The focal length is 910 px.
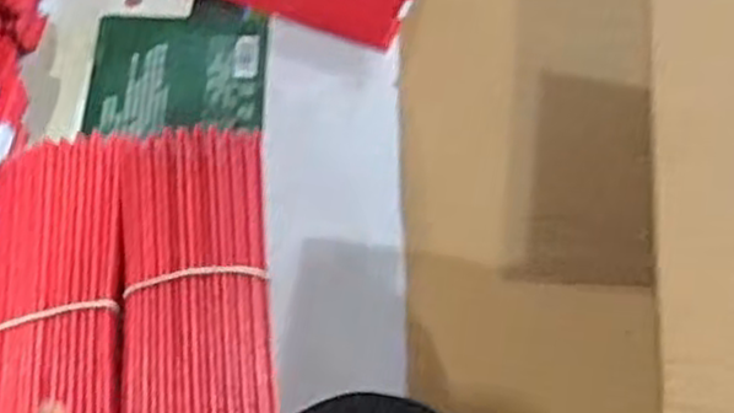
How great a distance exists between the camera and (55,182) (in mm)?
335

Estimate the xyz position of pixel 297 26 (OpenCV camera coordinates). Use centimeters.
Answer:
(-7.3, -19.0, 95.2)

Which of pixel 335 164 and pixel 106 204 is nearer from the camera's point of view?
pixel 106 204

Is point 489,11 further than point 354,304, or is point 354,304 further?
point 489,11

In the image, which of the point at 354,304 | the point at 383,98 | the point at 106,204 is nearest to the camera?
the point at 106,204

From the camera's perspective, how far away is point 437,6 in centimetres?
98.4

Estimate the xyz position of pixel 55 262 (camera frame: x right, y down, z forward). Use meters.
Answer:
(-0.113, 0.021, 0.322)

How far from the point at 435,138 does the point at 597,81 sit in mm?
160

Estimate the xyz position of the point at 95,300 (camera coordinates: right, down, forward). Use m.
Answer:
(-0.096, 0.033, 0.314)

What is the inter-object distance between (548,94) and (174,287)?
65.0 cm

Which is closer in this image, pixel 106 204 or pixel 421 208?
pixel 106 204

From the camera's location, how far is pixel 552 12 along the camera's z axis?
0.952 meters

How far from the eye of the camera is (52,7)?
939 mm

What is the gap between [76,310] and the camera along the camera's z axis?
0.312 meters

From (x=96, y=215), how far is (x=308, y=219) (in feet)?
1.734

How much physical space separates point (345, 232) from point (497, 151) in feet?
0.552

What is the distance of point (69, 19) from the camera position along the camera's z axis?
93.9 centimetres

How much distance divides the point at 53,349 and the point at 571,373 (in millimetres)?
610

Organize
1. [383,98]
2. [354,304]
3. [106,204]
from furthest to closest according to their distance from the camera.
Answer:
[383,98]
[354,304]
[106,204]

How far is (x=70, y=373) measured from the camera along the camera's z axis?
0.302 meters

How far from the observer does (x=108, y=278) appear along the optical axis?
319 mm

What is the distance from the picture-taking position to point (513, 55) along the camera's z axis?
936 mm

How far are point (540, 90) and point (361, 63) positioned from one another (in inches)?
7.07
